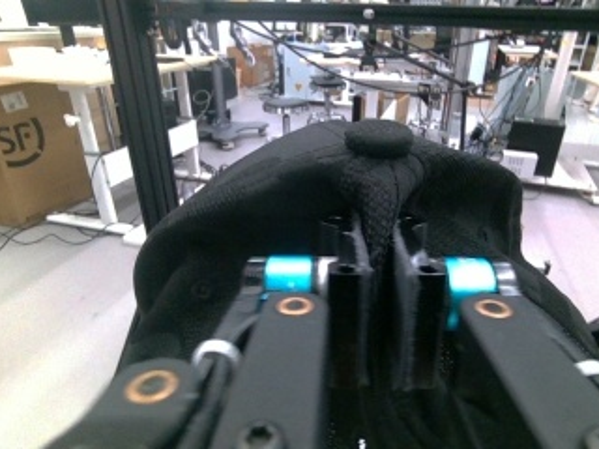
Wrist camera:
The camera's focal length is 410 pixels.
The distance from the camera to the cardboard box at (12, 148) comes out to 6.4 ft.
Seen from the camera, of the surface at (358, 292) and the surface at (51, 405) the further one is the surface at (51, 405).
Looking at the surface at (100, 161) and the surface at (517, 85), the camera sits closer to the surface at (100, 161).
